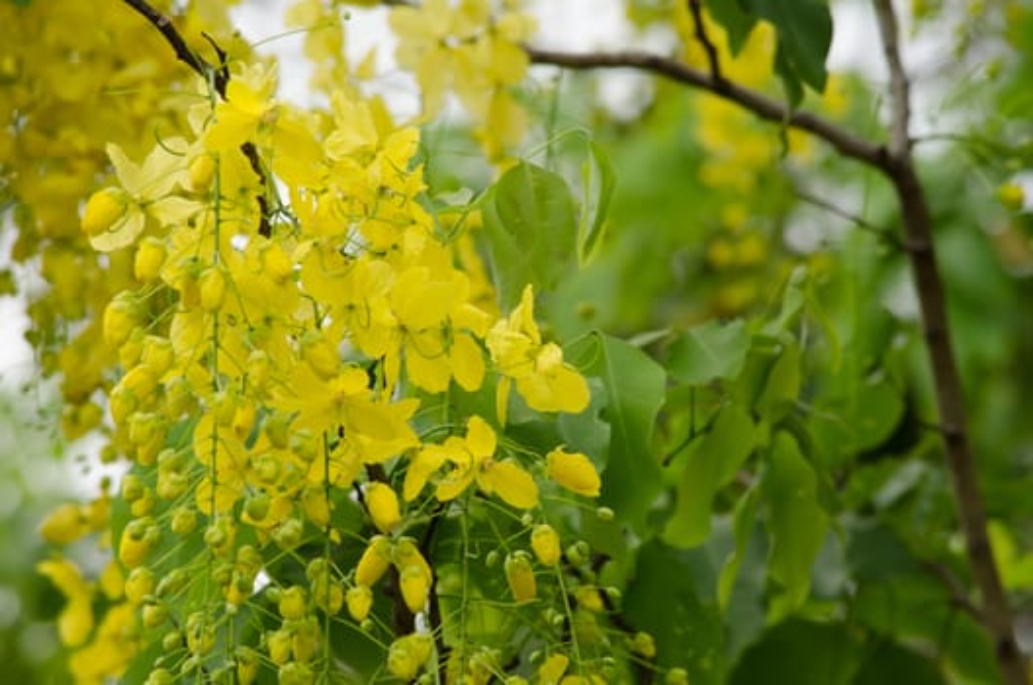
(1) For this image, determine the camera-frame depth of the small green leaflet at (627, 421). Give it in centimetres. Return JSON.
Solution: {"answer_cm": 113.2}
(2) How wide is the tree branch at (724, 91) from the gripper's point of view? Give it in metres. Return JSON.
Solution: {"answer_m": 0.010}
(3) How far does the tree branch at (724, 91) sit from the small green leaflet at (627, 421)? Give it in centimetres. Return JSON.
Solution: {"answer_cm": 33.5}
